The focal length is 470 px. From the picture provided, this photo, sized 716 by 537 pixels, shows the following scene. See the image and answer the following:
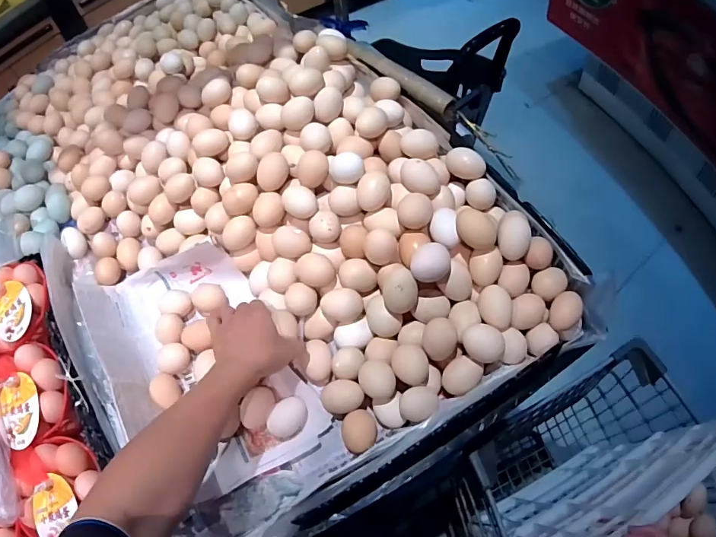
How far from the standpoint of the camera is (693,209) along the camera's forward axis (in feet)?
5.03

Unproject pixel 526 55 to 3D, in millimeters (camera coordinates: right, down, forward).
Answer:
(784, -950, 1858)

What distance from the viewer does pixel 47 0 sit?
122.9cm

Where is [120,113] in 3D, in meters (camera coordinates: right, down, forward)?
(-0.403, -0.278, 0.709)

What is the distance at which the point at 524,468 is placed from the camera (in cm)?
84.1

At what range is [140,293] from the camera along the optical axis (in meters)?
0.64

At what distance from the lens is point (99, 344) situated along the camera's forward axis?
21.33 inches

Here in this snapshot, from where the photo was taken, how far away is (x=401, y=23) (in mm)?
2108

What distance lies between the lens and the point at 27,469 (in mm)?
412

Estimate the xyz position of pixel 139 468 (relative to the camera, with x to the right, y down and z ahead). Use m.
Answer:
(-0.168, 0.158, 0.315)

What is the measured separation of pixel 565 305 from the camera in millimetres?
538

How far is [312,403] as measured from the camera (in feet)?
1.82
